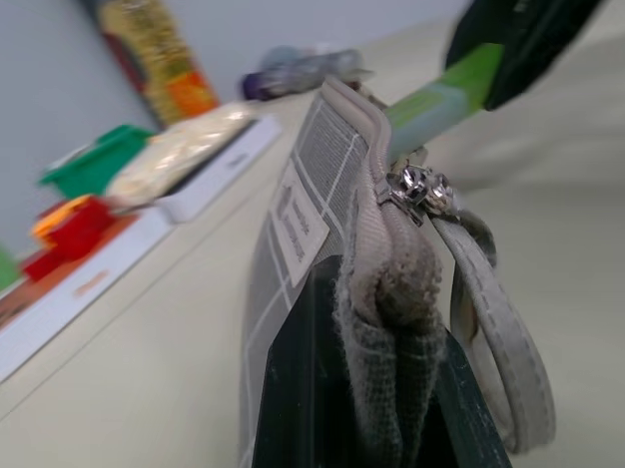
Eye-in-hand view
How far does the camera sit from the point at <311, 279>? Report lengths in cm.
7.8 cm.
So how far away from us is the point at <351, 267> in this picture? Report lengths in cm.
6.2 cm.
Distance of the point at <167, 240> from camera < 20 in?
Yes.
